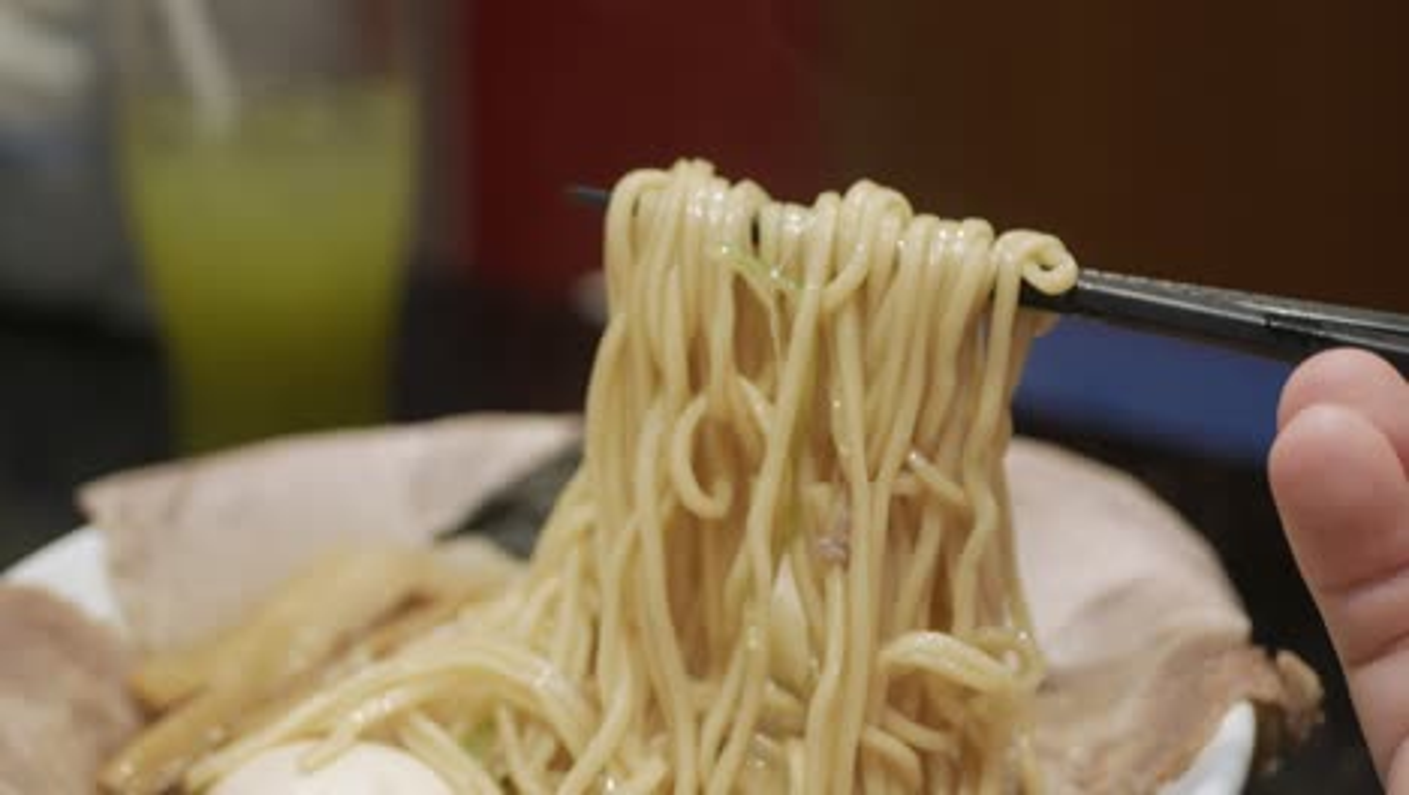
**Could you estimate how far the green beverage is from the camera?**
66.2 cm

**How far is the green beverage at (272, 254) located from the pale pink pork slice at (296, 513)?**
13.9 cm

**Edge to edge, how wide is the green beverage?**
7.9 cm

